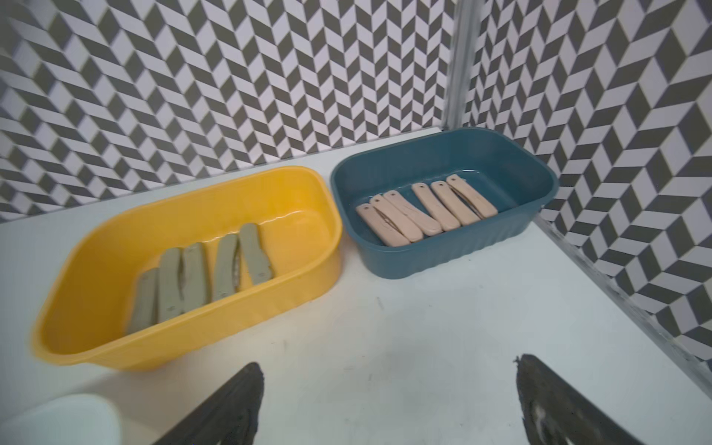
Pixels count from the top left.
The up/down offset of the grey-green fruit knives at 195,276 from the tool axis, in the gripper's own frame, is 3.3 inches down.
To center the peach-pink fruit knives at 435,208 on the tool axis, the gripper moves 3.5 inches to the right and 1.5 inches down.
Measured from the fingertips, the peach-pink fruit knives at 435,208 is 10.4 inches away.
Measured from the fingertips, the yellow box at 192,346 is 8.3 inches away.
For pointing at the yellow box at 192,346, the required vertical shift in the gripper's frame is down.
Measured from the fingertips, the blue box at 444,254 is 7.4 inches away.
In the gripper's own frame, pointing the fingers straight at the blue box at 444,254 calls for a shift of 3.1 inches to the right and 2.1 inches down.
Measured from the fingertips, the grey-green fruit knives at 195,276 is 10.5 inches away.
